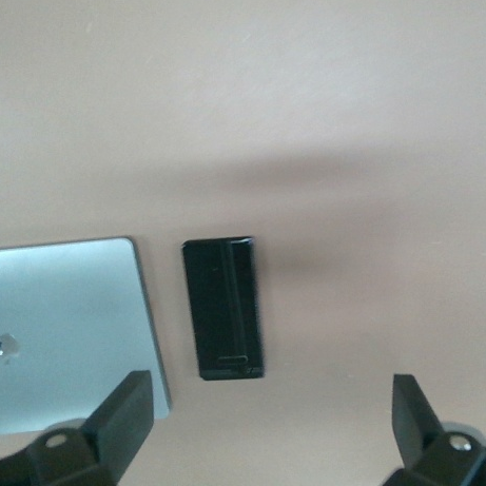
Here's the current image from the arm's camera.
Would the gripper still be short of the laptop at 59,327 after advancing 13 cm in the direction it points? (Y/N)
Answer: Y.
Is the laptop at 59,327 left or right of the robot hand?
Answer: Left.
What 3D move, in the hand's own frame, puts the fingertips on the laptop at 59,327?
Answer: 24.5 cm to the left, 6.8 cm down, 25.9 cm forward.
